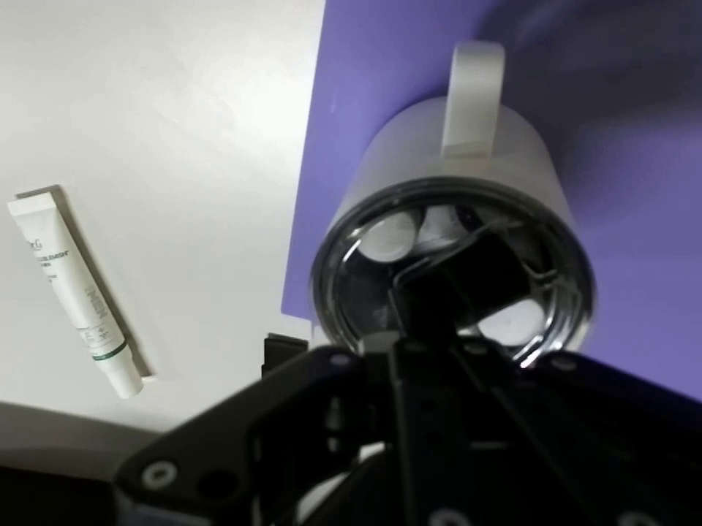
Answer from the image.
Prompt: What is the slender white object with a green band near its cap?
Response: It is a squeeze tube, such as one used for cream.

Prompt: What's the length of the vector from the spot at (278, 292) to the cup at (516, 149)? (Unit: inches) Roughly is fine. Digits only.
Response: 7

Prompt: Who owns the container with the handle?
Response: The photo cannot show that.

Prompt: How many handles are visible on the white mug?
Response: One handle.

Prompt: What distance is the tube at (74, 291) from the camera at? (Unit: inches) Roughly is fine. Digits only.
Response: 12

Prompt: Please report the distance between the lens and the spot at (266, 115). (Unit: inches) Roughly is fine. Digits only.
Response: 10

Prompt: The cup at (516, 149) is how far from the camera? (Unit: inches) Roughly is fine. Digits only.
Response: 7

